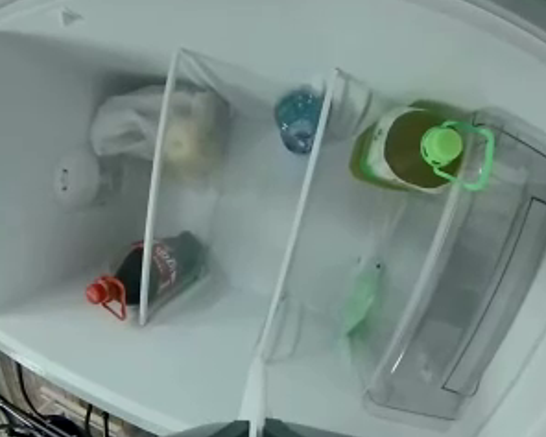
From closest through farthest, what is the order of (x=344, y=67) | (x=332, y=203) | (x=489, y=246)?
(x=489, y=246), (x=344, y=67), (x=332, y=203)

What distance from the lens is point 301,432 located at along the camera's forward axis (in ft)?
0.263

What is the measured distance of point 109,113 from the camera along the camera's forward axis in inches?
17.65

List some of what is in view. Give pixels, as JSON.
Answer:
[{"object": "red-capped dark bottle", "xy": [150, 271]}, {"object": "clear drawer", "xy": [460, 290]}]

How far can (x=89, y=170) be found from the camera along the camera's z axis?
1.544ft

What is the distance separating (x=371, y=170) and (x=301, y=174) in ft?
0.850

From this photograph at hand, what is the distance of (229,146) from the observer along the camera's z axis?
2.044 feet

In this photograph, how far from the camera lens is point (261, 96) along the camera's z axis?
1.614ft

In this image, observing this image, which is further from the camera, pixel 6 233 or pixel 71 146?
pixel 71 146

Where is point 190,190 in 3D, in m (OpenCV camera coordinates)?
(-0.189, -0.068, 0.645)

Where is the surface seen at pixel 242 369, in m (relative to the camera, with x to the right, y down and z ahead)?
(-0.042, 0.211, 0.350)

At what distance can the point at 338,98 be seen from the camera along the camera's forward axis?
40.6cm

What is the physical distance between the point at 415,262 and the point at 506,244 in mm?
258

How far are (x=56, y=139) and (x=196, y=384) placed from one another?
0.443 meters

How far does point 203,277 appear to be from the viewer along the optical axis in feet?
2.106

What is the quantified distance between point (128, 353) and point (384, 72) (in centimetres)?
47.0

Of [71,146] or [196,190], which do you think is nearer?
[71,146]

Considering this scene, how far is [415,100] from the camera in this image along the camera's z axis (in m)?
0.332
